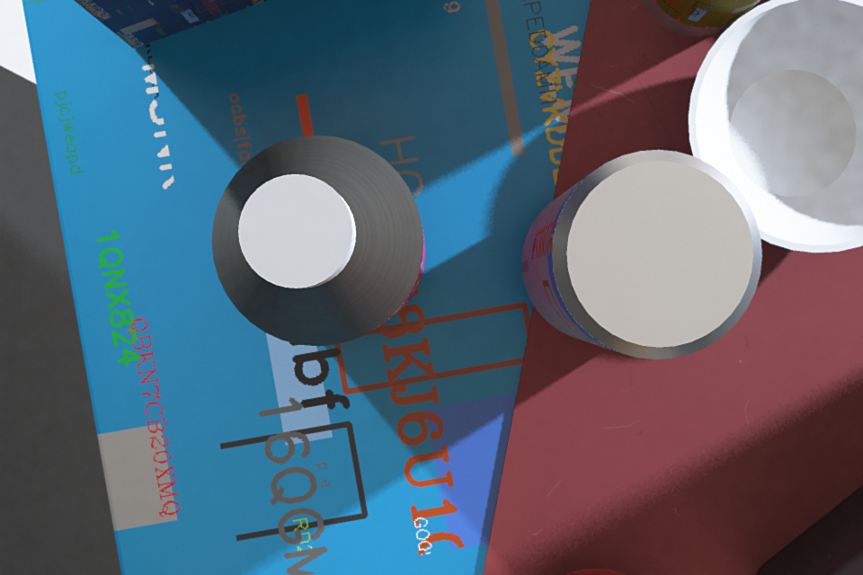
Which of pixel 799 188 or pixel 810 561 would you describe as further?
pixel 799 188

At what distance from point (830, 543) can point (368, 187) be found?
22.0 centimetres

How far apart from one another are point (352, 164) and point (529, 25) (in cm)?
16.8

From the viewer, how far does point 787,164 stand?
1.464 ft

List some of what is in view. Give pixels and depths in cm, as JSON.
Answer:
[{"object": "can", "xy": [645, 256], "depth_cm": 32.8}, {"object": "bottle", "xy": [318, 241], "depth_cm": 27.7}]

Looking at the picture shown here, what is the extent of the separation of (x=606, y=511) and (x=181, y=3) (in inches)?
10.75

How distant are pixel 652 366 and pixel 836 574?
0.133 m

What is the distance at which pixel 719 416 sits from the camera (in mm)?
450

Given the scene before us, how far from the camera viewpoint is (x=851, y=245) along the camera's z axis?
0.415m

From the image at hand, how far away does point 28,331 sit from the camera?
3.225ft

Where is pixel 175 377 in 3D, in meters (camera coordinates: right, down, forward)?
(-0.110, 0.039, 0.452)

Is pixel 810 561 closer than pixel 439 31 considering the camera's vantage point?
Yes

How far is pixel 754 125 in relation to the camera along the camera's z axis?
446 millimetres

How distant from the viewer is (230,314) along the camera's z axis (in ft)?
1.484

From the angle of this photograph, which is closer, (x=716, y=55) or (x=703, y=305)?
(x=703, y=305)

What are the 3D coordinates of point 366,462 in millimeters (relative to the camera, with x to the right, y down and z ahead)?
(-28, 75, 452)

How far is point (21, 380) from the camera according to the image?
3.105 ft

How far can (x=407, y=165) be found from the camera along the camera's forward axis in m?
0.452
